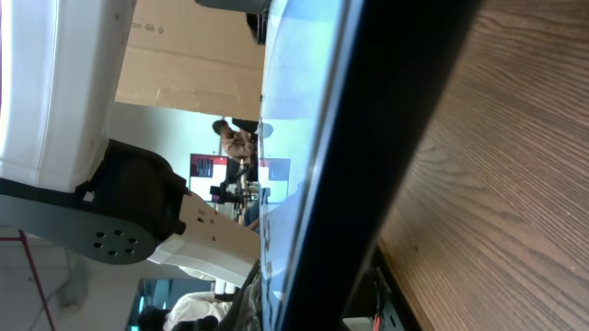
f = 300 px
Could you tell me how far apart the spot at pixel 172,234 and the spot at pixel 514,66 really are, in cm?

36.5

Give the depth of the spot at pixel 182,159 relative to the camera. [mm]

3452

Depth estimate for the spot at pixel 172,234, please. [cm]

27.1

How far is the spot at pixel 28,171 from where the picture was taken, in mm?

212

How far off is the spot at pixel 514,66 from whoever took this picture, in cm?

28.9

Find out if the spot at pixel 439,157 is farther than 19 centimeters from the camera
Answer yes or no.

yes

